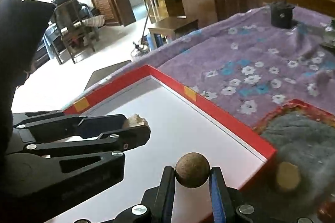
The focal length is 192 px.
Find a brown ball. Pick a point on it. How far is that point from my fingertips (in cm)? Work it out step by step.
Where the fingertips would meet: pixel (190, 177), depth ≈ 12.9 cm
Brown ball: pixel (192, 170), depth ≈ 12.0 cm
Ahead = object depth - fingertip depth = 12.0 - 12.9 = -0.9 cm
Right of the fingertips ≈ 0.1 cm
Down from the fingertips ≈ -0.7 cm
Distance = √(ahead² + right² + down²) = √((-0.9)² + 0.1² + (-0.7)²) = 1.1 cm
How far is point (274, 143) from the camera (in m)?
0.198
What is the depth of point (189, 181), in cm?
11.9
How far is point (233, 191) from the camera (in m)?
0.094
